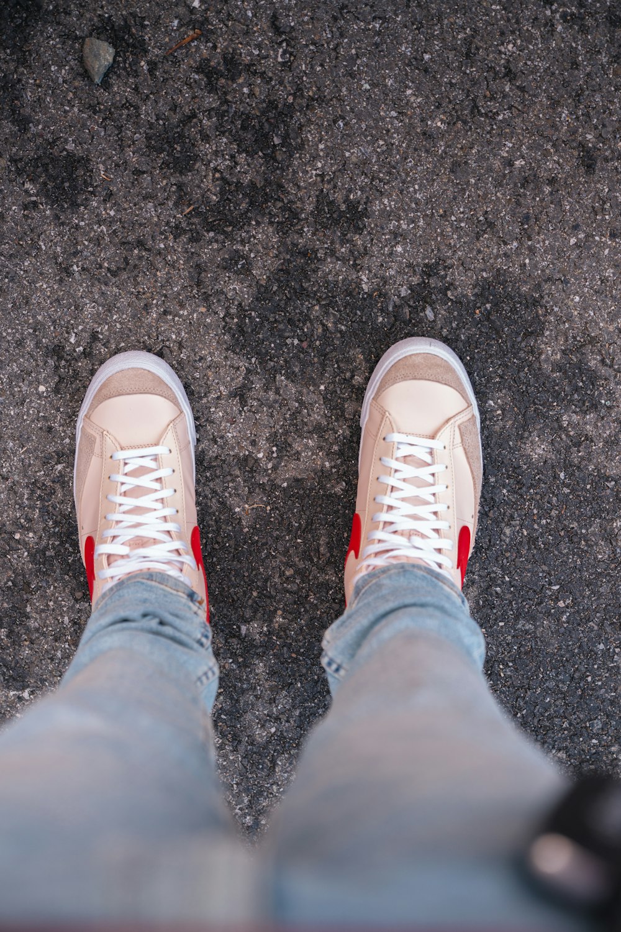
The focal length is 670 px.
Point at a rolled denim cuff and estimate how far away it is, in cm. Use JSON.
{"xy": [397, 615], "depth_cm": 50.4}
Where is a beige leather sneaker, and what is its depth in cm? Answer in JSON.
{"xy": [417, 463], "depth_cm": 65.0}
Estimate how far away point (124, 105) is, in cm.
61.9
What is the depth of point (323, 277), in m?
0.634
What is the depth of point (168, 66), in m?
0.614
